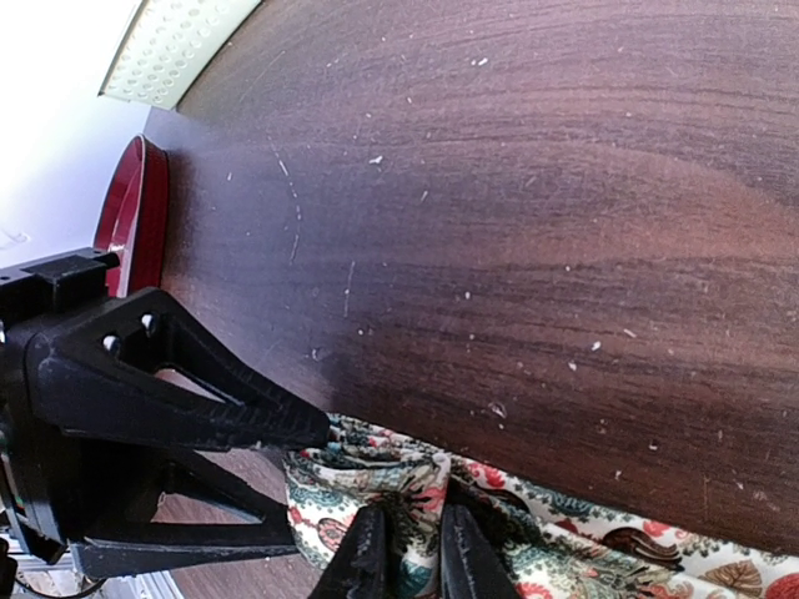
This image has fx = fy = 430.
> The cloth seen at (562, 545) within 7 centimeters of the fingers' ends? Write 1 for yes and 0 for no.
1
